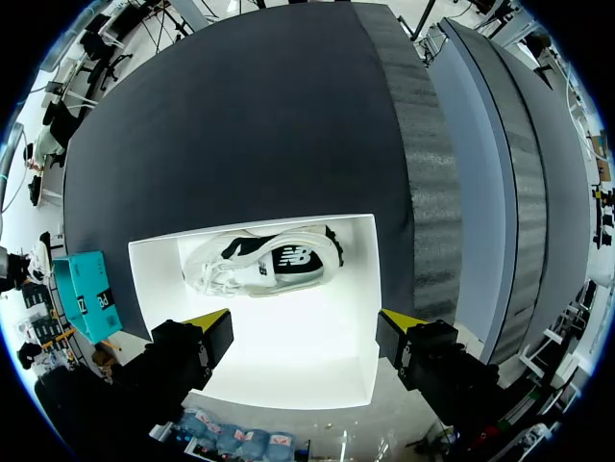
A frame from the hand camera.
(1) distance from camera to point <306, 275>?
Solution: 31.1 centimeters
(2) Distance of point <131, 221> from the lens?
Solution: 39.6 centimeters
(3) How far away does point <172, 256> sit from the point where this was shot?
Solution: 36.3 centimeters
